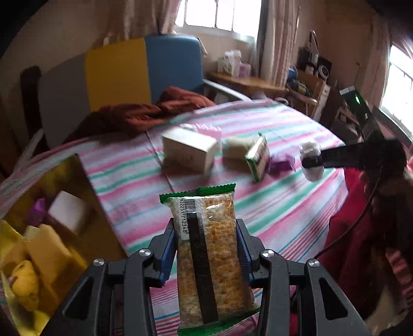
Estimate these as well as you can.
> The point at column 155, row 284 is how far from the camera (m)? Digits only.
0.064
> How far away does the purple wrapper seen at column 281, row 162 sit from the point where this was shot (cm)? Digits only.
30.4
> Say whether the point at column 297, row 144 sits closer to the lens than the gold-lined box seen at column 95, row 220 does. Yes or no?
No
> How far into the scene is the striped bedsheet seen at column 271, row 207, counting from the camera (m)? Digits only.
0.251
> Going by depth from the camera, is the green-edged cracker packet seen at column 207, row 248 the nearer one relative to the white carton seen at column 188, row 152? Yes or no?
Yes
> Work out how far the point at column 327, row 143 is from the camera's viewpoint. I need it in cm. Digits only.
47.3
